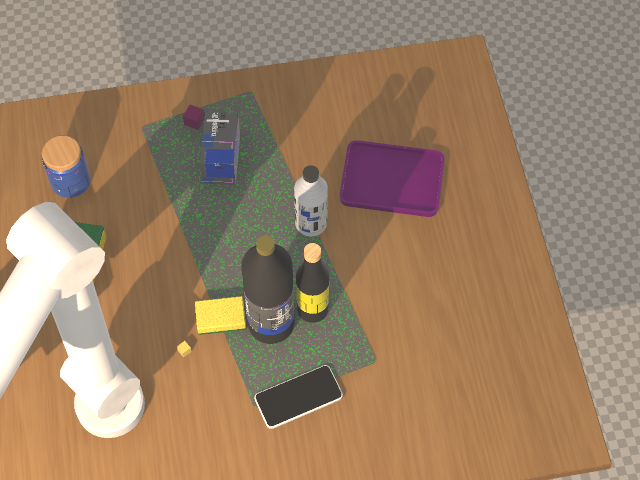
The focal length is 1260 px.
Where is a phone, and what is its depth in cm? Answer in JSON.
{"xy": [298, 396], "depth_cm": 229.0}
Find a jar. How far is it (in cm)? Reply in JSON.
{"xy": [65, 166], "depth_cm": 240.2}
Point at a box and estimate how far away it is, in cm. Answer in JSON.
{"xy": [220, 148], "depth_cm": 246.2}
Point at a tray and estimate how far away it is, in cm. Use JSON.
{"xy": [392, 178], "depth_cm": 252.0}
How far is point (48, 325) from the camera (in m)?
2.367
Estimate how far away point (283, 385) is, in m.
2.300
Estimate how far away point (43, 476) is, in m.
2.227
